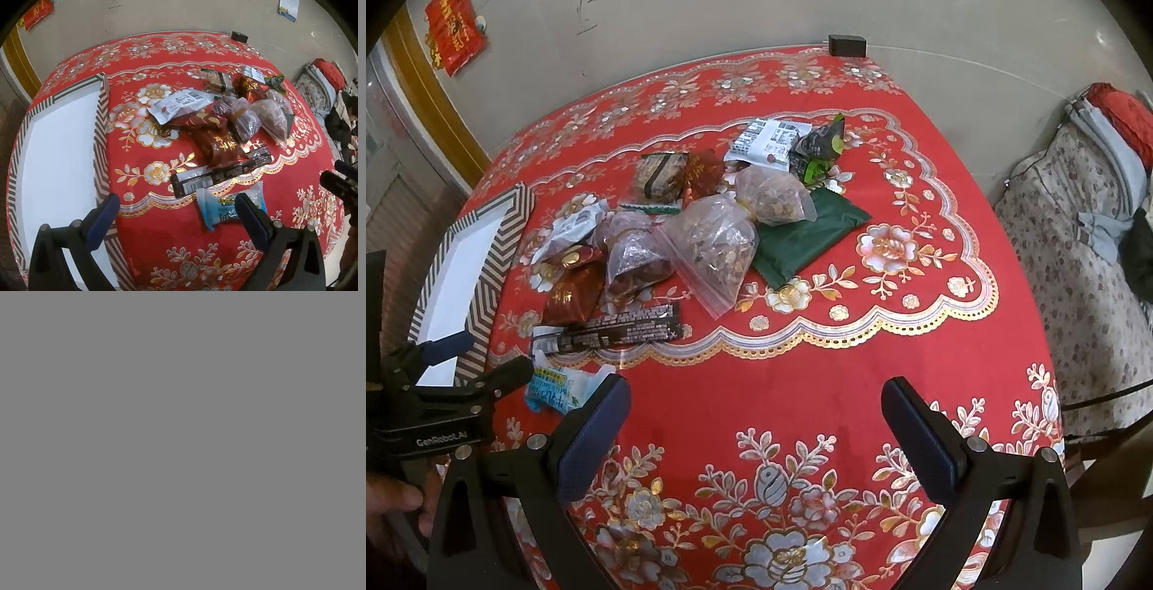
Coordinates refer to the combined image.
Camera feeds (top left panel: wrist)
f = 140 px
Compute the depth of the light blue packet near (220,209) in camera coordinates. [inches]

4.6

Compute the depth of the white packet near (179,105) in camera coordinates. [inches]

6.3

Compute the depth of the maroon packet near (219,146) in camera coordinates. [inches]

5.3

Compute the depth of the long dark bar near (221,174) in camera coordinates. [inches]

5.9

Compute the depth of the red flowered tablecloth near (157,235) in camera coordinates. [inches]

5.0

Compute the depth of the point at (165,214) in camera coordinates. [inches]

5.4

